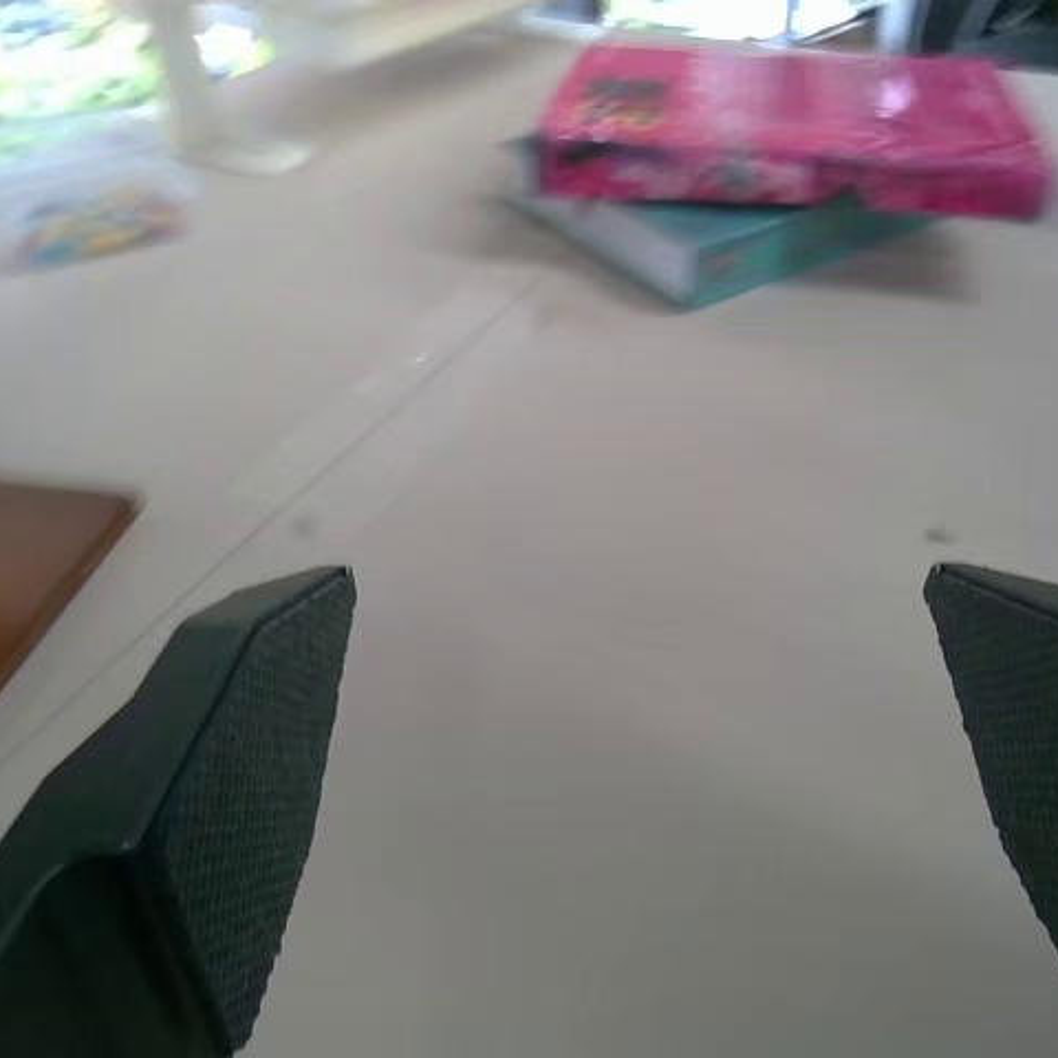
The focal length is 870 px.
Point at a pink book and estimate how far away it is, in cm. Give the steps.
Pixel: (649, 122)
Edges: (543, 117), (1036, 139)
Span in pixels = sqrt((1036 - 543)^2 + (139 - 117)^2) = 493 px
Physical span: about 22.2 cm
Distance = focal length * physical span / span in pixels = 870 * 22.2 / 493 = 39.2 cm
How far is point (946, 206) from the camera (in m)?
0.374
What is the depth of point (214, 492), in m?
0.301
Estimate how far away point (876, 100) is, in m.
0.431
